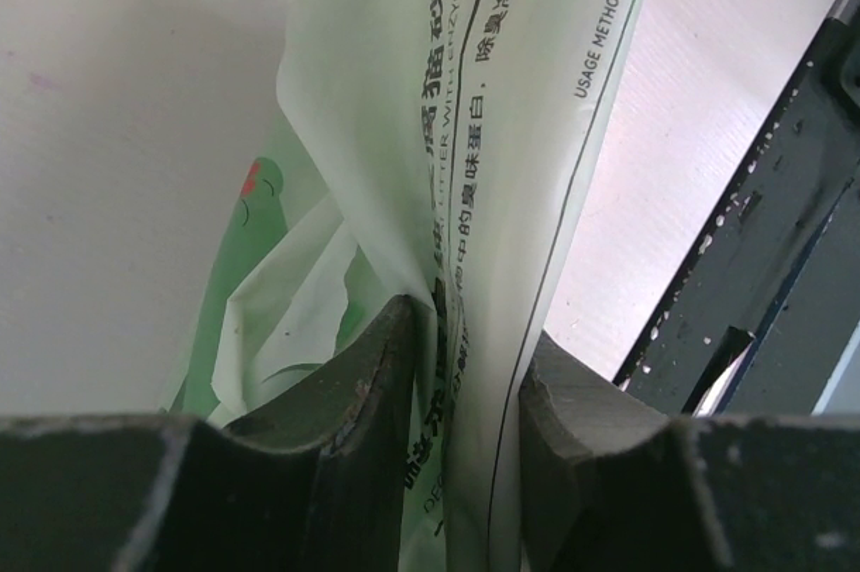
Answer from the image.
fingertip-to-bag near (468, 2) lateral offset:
0.3 centimeters right
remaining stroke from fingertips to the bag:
2.6 centimeters
